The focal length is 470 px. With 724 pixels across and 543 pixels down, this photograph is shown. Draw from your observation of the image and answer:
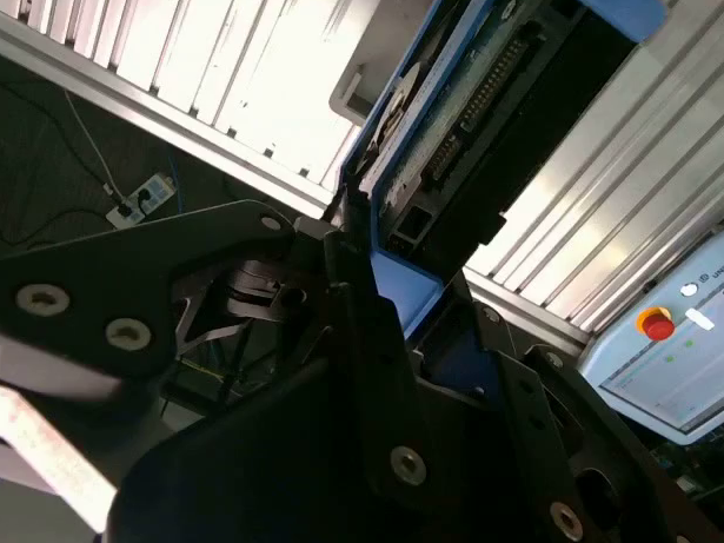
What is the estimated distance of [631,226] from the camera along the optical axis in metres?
0.50

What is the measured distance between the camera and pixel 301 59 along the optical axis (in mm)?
422

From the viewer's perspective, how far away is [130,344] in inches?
2.55

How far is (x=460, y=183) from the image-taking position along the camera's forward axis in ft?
0.36

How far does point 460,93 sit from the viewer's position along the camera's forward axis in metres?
0.11

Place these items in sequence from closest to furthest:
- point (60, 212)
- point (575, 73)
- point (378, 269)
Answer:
1. point (575, 73)
2. point (378, 269)
3. point (60, 212)

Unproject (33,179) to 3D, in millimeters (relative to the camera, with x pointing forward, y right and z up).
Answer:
(1358, -965, 270)

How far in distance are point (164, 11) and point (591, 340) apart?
1.876ft

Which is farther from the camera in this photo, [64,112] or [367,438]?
[64,112]

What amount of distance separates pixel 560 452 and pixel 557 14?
0.274 feet

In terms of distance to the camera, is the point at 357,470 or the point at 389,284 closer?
the point at 357,470

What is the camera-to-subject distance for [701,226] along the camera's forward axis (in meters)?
0.49

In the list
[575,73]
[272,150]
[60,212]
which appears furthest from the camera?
[60,212]

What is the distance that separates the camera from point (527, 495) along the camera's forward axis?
69mm

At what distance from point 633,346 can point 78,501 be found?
0.60 m

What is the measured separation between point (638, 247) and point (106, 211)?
1.41 metres

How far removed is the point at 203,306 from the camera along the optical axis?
10.0 cm

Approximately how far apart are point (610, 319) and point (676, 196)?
0.530ft

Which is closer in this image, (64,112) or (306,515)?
(306,515)

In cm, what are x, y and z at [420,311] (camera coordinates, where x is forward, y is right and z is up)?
(12.1, 1.5, -1.0)

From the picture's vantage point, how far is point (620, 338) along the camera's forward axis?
1.753 ft

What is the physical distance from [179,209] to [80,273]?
4.671 feet

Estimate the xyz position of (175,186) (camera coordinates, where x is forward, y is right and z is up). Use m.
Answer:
(1.357, -0.542, 0.247)
